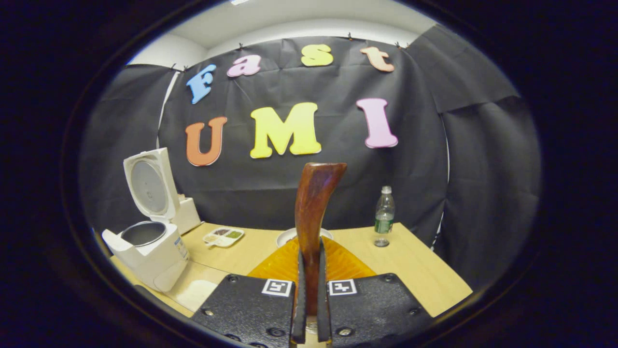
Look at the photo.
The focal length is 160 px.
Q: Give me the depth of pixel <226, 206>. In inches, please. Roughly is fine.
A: 29in
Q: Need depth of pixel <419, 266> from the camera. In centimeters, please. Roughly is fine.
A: 27cm
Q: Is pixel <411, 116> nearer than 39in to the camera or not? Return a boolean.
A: true
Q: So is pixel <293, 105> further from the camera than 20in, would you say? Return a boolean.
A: true
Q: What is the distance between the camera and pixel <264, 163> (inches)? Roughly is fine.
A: 28in
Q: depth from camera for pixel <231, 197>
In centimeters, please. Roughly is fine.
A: 72cm
